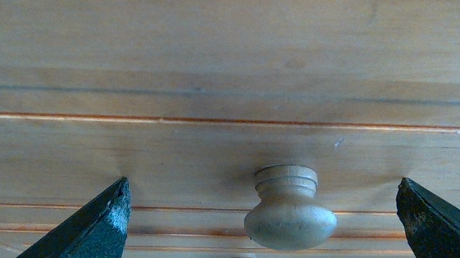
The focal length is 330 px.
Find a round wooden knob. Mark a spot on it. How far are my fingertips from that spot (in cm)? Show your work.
Where the fingertips would meet: pixel (256, 185), depth ≈ 10.0 cm
Round wooden knob: pixel (288, 220), depth ≈ 8.1 cm
Ahead = object depth - fingertip depth = 8.1 - 10.0 = -1.9 cm
Right of the fingertips ≈ 0.6 cm
Down from the fingertips ≈ 0.5 cm
Total distance = sqrt(ahead^2 + right^2 + down^2) = sqrt((-1.9)^2 + 0.6^2 + 0.5^2) = 2.1 cm
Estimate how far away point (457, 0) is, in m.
0.05
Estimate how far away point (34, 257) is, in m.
0.07
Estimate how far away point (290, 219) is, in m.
0.08
